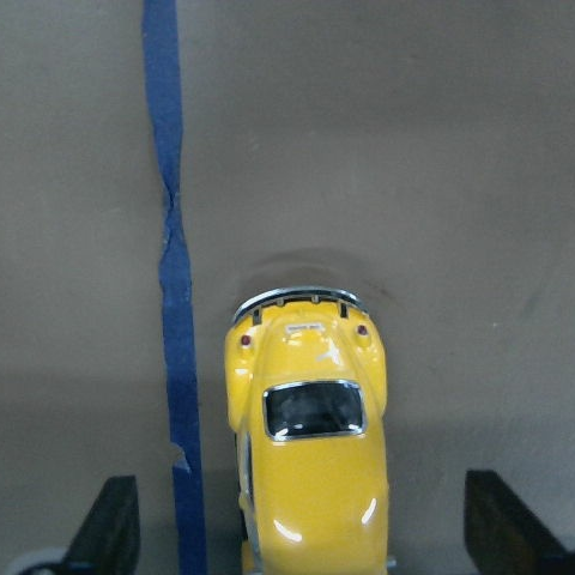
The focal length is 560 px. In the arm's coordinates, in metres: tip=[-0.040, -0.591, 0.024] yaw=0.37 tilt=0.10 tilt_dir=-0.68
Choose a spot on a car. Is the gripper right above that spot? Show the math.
Car: pixel (306, 371)
Spot straight below the gripper: (297, 488)
Error right in the picture ≈ 0.002 m
Error up in the picture ≈ 0.037 m
Picture right, in the arm's axes = (cos(yaw), sin(yaw)) = (cos(0.37), sin(0.37)) = (0.932, 0.362)
Picture up, in the arm's axes = (-sin(yaw), cos(yaw)) = (-0.362, 0.932)
Move = error right × picture right + error up × picture up = 0.002 × (0.932, 0.362) + 0.037 × (-0.362, 0.932) = (-0.012, 0.035) m
Target = tip + move = (-0.040, -0.591) + (-0.012, 0.035) = (-0.052, -0.556) m
Distance to move = √((-0.012)² + 0.035²) = 0.037 m
Lined up (within 0.02 m)? 0.037 ≥ 0.02, so no
